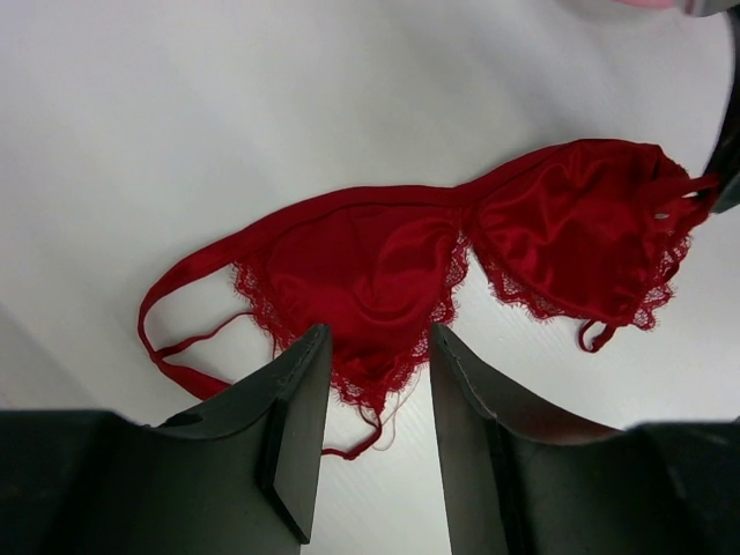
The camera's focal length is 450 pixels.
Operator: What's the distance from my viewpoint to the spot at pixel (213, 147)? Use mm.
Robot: The spot at pixel (213, 147) lies at roughly 302mm from the camera.
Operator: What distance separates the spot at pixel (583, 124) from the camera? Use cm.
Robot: Measured from the camera, the spot at pixel (583, 124) is 34.9cm away.
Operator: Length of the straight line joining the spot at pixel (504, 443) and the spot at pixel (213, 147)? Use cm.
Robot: The direct distance between the spot at pixel (504, 443) and the spot at pixel (213, 147) works out to 29.4cm.
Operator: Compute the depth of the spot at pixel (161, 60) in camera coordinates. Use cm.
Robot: The range from the camera to the spot at pixel (161, 60) is 29.6cm.
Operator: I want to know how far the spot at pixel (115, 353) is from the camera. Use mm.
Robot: The spot at pixel (115, 353) appears at a camera distance of 293mm.
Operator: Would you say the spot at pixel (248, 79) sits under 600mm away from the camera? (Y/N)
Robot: Y
